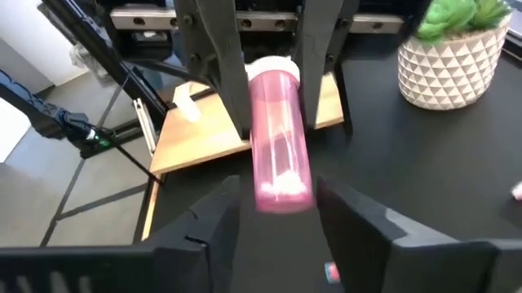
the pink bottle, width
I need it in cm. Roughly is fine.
Roughly 2 centimeters.
